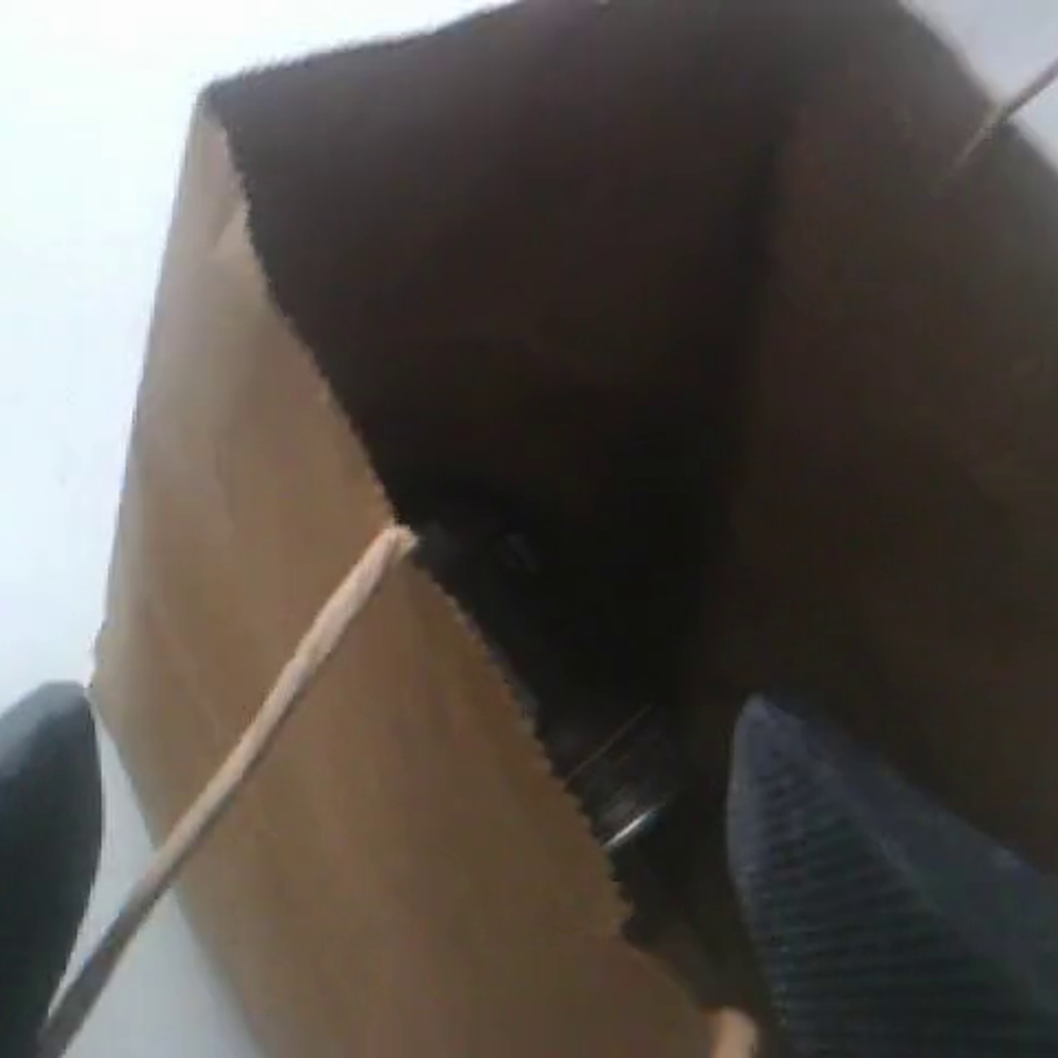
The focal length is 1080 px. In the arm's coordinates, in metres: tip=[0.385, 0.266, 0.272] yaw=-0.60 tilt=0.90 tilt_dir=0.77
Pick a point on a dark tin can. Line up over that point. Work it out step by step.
Dark tin can: pixel (629, 781)
Going straight down, the gripper lands at: (179, 991)
Gap right in the image: about 0.016 m
Gap up in the image: about -0.005 m, ignoring height (the point only appears above the landing spot because of the viewpoint)
Image right, in the arm's axes = (cos(yaw), sin(yaw)) = (cos(-0.60), sin(-0.60)) = (0.825, -0.565)
Image up, in the arm's axes = (-sin(yaw), cos(yaw)) = (0.565, 0.825)
Move = gap right * image right + gap up * image up = 0.016 * (0.825, -0.565) + (-0.005) * (0.565, 0.825) = (0.010, -0.013) m
Goal = tip + move = (0.385, 0.266) + (0.010, -0.013) = (0.395, 0.253) m
Distance to move = sqrt(0.010^2 + (-0.013)^2) = 0.016 m
Lined up already (within 0.02 m)? 0.016 < 0.02, so yes
